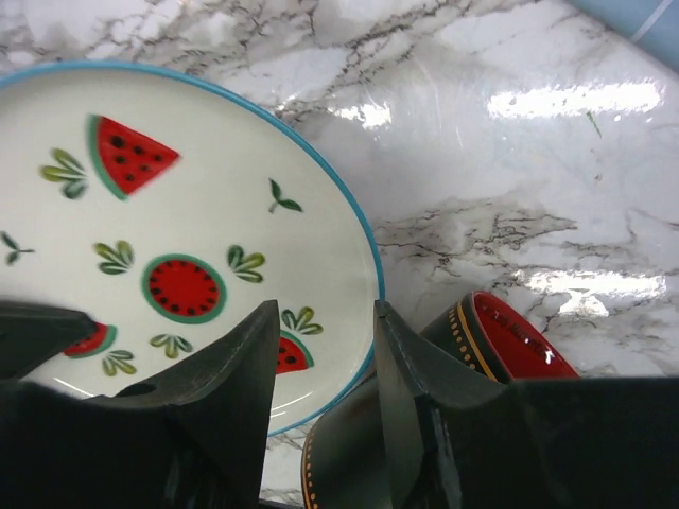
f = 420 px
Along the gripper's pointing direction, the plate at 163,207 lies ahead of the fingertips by 5.1 centimetres.
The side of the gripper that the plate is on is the left.
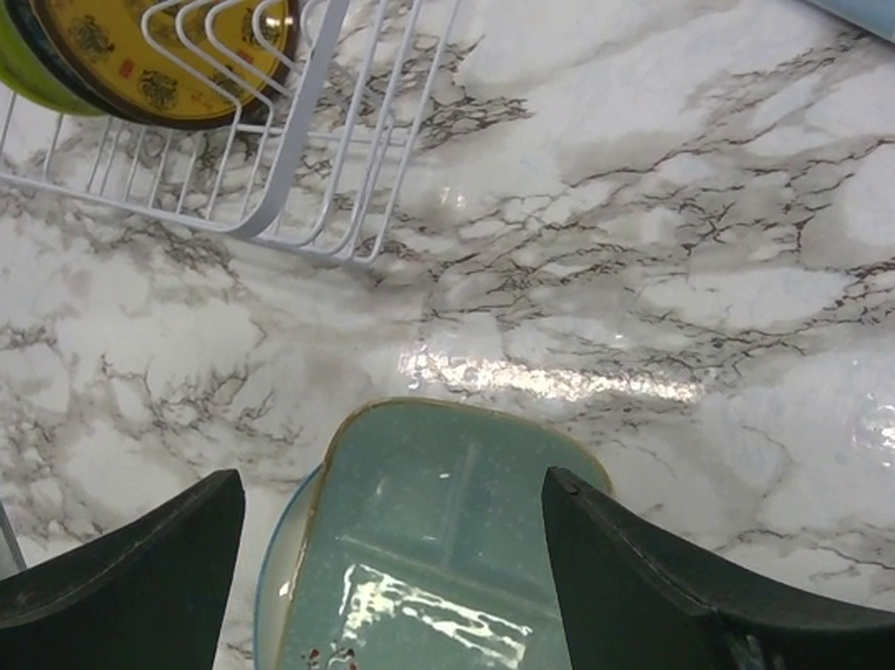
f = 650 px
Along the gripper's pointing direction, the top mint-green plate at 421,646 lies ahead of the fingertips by 1.9 centimetres.
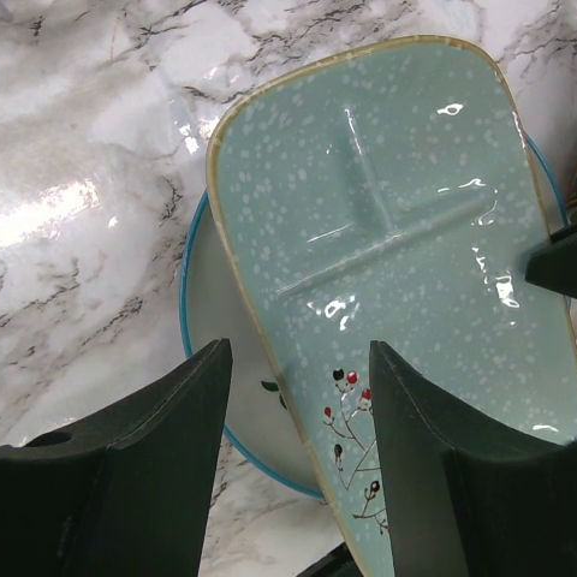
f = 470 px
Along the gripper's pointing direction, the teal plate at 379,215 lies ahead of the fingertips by 6.8 centimetres.
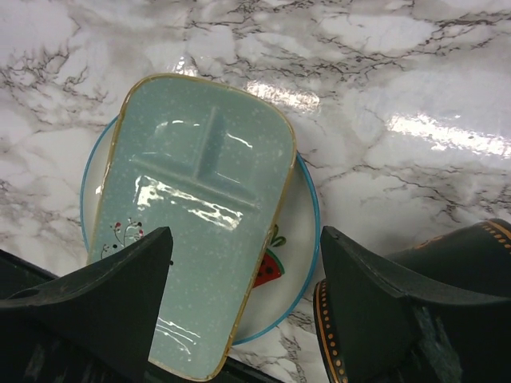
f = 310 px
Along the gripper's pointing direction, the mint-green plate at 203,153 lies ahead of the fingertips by 9.0 centimetres.
